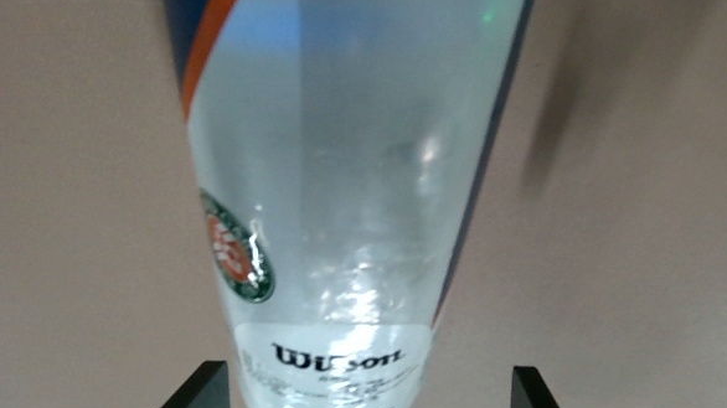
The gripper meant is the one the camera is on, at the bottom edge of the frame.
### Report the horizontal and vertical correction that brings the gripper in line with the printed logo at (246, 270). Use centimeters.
2.5 left, 5.3 up

